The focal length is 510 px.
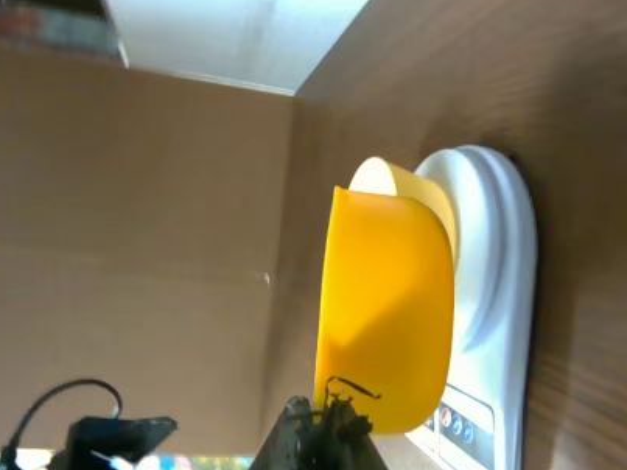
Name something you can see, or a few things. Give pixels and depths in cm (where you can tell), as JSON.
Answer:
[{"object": "scale", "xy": [493, 318], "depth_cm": 28.9}, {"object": "scoop", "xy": [385, 310]}]

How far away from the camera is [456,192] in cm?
31.5

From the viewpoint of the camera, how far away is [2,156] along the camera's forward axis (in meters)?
1.026

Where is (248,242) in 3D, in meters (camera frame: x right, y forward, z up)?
(-0.144, 1.122, -0.016)

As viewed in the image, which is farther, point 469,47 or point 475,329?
point 469,47

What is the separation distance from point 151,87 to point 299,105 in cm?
31.3

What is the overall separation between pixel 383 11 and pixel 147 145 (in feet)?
2.102

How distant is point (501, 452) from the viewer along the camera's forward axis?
0.280m

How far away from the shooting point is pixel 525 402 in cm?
29.0

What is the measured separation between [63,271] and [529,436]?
100.1cm

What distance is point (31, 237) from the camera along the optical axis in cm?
104.1

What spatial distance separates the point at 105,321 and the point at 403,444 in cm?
81.6

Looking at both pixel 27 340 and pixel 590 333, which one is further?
pixel 27 340

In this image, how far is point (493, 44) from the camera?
36.7 centimetres

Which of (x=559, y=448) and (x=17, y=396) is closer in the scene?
(x=559, y=448)

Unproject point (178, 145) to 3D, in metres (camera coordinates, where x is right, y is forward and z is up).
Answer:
(-0.288, 1.087, 0.191)

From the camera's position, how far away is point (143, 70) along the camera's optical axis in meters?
1.069

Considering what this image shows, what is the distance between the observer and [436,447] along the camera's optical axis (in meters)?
0.354
